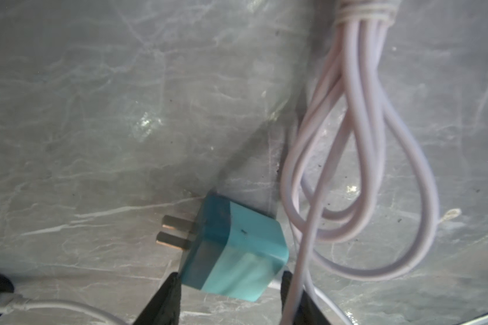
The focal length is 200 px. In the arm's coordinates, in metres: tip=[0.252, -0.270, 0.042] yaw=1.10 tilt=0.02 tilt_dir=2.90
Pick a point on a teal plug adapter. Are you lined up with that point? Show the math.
Teal plug adapter: at (234, 247)
Where the gripper would land: (232, 281)
Offset right in the image ≈ 0.000 m
Offset up in the image ≈ 0.020 m
Image right, in the arm's axes = (cos(yaw), sin(yaw)) = (cos(1.10), sin(1.10)) = (0.454, 0.891)
Image up, in the arm's axes = (-sin(yaw), cos(yaw)) = (-0.891, 0.454)
Move = offset right × image right + offset up × image up = 0.000 × (0.454, 0.891) + 0.020 × (-0.891, 0.454) = (-0.018, 0.009) m
New position = tip + move = (0.252, -0.270) + (-0.018, 0.009) = (0.234, -0.261) m
Length of the move = √((-0.018)² + 0.009²) = 0.02012 m
Lined up (within 0.02 m)? 0.02012 ≥ 0.02, so no
